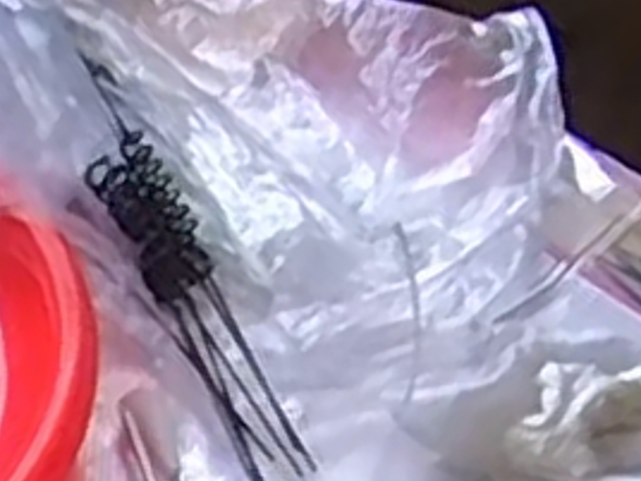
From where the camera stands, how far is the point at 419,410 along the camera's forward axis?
1.654 ft

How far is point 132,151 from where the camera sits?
582 mm

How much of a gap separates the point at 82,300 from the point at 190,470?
72 mm

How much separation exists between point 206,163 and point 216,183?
0.011 metres

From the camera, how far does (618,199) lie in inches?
26.28

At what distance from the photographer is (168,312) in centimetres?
53.8

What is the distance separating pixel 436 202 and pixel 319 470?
0.107 meters

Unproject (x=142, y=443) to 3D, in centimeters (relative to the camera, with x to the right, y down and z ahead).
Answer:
(-6.0, 6.9, 50.9)

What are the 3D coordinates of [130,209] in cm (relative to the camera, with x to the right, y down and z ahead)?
(-7.2, -1.2, 56.9)

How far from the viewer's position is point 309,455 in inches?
20.23

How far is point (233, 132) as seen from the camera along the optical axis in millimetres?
582

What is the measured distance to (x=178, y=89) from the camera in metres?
0.603

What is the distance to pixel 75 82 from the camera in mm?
527

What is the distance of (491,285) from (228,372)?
10.3cm

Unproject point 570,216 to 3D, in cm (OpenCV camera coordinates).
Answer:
(10.3, -1.0, 65.0)

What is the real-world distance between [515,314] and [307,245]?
0.104 metres

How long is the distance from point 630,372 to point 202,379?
15.1cm

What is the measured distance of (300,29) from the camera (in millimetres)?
607
